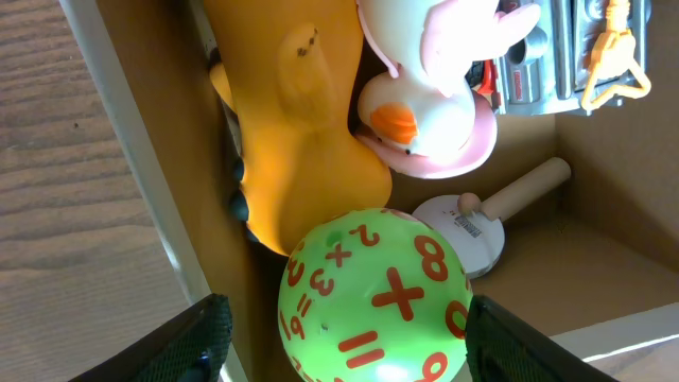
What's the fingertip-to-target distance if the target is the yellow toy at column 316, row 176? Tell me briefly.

About 5.5 centimeters straight-line.

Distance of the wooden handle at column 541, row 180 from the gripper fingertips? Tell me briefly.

Roughly 14.9 centimeters.

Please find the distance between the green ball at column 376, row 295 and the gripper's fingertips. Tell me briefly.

1.2 centimeters in a straight line.

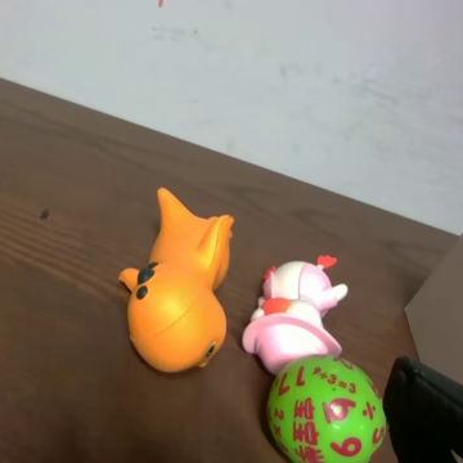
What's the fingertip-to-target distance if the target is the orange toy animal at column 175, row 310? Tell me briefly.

About 15.8 centimeters straight-line.

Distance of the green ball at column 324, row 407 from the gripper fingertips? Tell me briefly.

Roughly 16.0 centimeters.

